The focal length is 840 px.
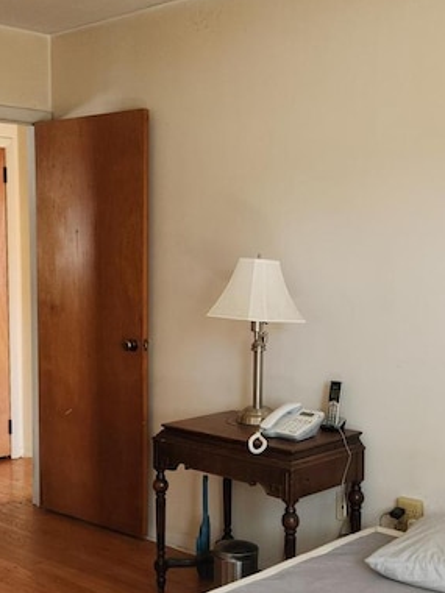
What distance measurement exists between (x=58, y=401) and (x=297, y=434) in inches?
68.8

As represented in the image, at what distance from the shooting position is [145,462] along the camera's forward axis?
402 centimetres

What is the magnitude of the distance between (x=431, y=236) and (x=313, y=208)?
0.53 meters

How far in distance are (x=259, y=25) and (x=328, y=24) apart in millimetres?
339

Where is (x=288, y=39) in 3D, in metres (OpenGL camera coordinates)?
(0.26, 1.03, -3.46)

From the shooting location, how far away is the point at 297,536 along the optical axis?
3470mm

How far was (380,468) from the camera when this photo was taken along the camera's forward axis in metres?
3.22

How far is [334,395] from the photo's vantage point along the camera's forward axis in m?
3.29

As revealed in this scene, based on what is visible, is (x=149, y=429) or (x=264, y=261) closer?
(x=264, y=261)

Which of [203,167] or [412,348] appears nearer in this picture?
[412,348]

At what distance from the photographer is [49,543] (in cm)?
402

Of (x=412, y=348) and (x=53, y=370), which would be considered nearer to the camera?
(x=412, y=348)

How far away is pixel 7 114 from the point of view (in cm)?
431

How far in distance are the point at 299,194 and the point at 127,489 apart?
169cm

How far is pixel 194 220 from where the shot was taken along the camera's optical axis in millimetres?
3838

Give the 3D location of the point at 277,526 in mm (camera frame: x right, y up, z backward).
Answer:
(229, -981, -3555)

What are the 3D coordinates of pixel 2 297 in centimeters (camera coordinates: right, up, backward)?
(-151, -1, -568)

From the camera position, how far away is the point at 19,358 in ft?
19.0

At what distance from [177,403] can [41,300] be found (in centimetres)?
102

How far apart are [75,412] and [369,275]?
1829 millimetres

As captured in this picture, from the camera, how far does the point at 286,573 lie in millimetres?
2564
